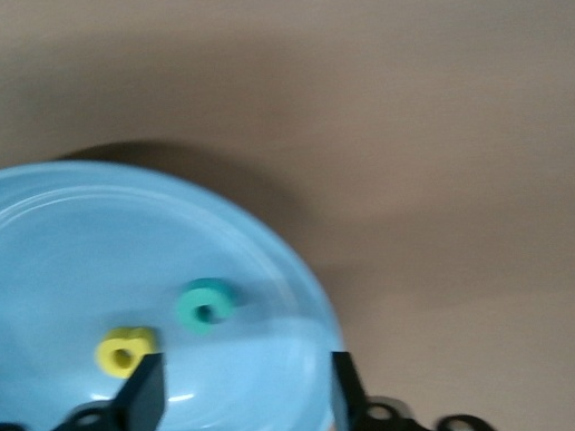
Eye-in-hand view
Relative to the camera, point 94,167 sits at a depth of 15 centimetres.
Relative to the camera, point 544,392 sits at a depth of 23 centimetres.
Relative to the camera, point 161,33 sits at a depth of 15 centimetres.
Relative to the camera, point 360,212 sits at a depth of 18 centimetres.
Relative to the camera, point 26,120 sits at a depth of 16 centimetres.
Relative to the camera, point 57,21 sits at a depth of 15 centimetres.
